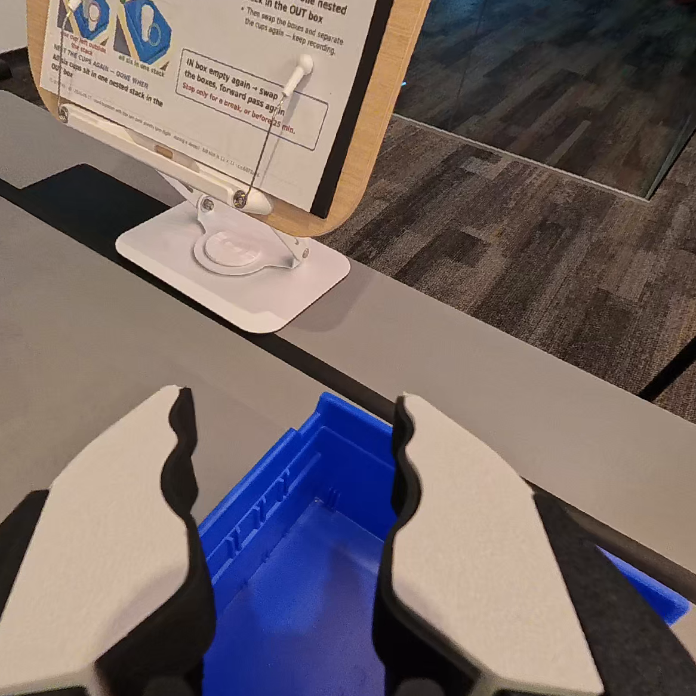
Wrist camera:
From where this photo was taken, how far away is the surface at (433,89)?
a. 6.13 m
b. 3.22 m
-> b
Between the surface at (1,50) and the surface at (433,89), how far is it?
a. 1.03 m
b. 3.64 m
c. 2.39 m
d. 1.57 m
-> c
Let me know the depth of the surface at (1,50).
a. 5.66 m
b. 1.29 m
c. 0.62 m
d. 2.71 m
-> d
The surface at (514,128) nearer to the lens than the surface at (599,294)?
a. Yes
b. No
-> b
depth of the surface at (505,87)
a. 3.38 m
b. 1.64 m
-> a
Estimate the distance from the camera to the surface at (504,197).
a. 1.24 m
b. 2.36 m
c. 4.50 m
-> b
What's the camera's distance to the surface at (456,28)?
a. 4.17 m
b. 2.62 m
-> a
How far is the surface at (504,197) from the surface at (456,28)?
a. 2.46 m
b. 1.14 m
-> a
